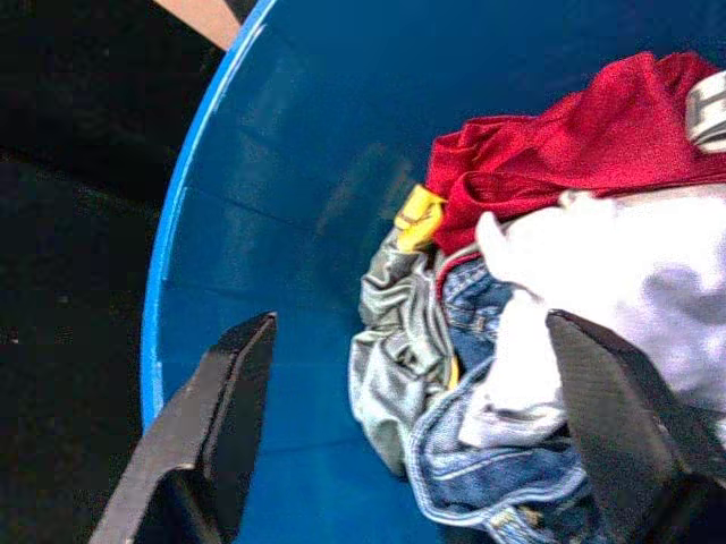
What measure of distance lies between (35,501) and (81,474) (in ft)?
0.09

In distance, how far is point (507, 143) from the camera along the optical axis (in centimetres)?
25.1

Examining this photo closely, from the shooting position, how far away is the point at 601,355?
0.09 metres

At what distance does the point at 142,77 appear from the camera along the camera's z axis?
1.026 ft

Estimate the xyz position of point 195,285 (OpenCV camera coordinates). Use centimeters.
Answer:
(-9.0, 1.0, 24.3)

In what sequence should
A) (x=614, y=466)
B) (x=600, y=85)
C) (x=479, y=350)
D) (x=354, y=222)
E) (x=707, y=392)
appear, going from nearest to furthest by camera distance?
1. (x=614, y=466)
2. (x=707, y=392)
3. (x=600, y=85)
4. (x=479, y=350)
5. (x=354, y=222)

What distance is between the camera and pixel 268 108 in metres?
0.24

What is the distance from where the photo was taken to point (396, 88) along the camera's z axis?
0.835ft

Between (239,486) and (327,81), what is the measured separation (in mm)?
213

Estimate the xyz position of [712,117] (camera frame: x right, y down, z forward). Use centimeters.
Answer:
(14.1, -6.0, 18.4)

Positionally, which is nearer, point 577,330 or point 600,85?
point 577,330

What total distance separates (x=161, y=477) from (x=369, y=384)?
22.4 cm

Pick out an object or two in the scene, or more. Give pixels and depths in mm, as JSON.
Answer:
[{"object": "red cloth", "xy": [567, 136], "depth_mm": 222}, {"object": "white cloth", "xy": [635, 285], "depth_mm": 173}]

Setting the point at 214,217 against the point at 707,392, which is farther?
the point at 214,217

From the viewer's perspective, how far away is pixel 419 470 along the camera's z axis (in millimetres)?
223

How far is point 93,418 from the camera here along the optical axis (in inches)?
12.44

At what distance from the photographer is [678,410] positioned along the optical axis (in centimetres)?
7.5

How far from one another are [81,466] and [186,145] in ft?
0.79
